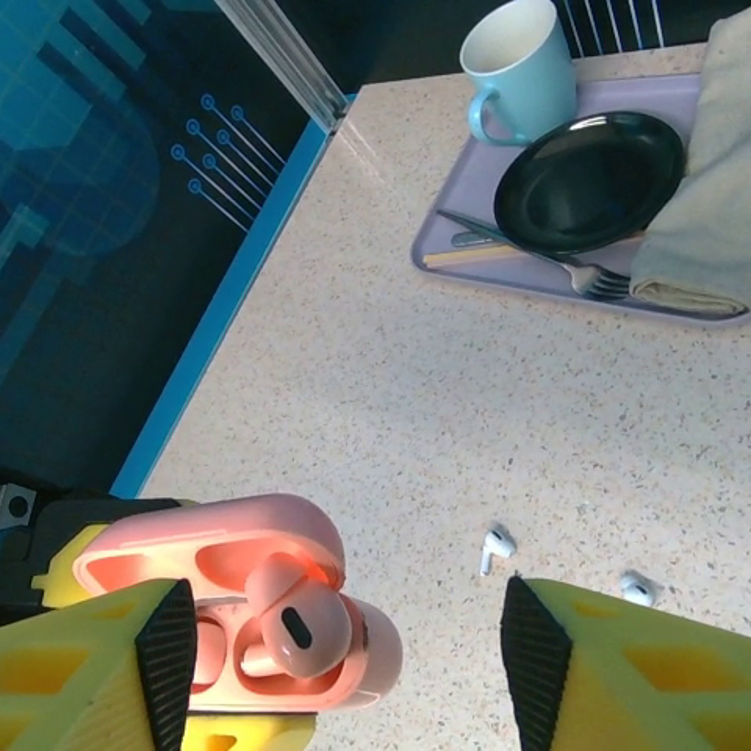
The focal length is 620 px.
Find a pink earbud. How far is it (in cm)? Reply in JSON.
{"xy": [301, 614], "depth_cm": 10.2}
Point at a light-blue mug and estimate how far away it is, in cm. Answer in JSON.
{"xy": [513, 55], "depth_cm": 53.4}
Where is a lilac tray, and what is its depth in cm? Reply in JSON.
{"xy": [670, 97], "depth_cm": 51.4}
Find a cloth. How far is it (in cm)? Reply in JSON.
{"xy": [715, 249], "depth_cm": 41.3}
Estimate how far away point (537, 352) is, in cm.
49.0
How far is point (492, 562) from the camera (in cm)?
43.8
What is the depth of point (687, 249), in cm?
42.3
